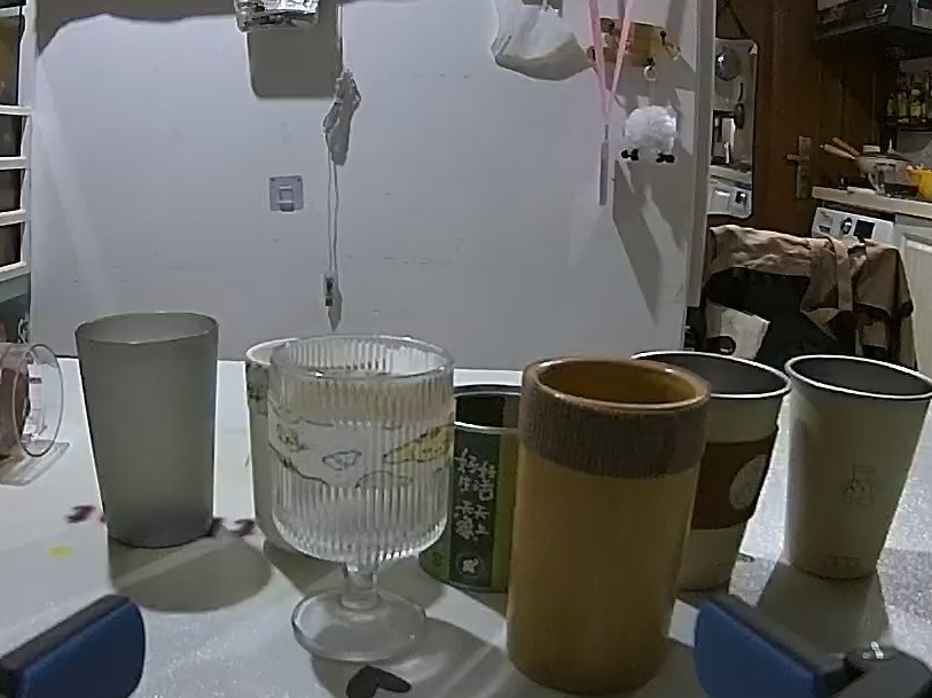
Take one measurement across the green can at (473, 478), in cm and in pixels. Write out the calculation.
True size: about 10.4 cm
Opposite edges: (464, 588), (482, 386)
Apparent size = sqrt((482 - 464)^2 + (588 - 386)^2) = 203 px
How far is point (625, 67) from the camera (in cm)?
124.5
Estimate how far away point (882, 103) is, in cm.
315.1
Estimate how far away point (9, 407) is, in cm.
51.8
